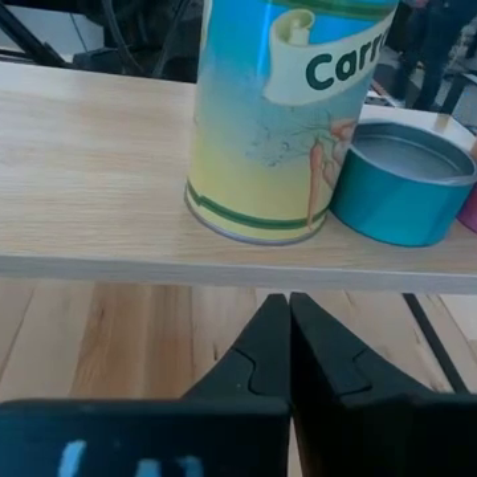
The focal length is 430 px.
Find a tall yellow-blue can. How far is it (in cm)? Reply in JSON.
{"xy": [290, 51], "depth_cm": 13.9}
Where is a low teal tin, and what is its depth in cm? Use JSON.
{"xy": [411, 174], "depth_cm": 18.8}
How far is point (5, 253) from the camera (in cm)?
15.5
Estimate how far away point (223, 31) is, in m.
0.146
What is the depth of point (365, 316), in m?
0.355
